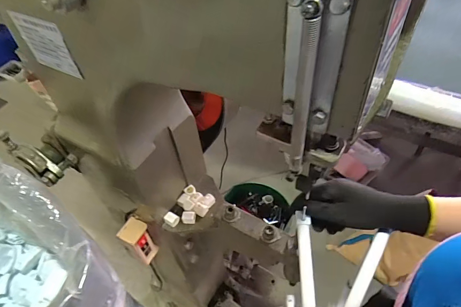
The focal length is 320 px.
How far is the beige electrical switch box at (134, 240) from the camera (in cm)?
67.8
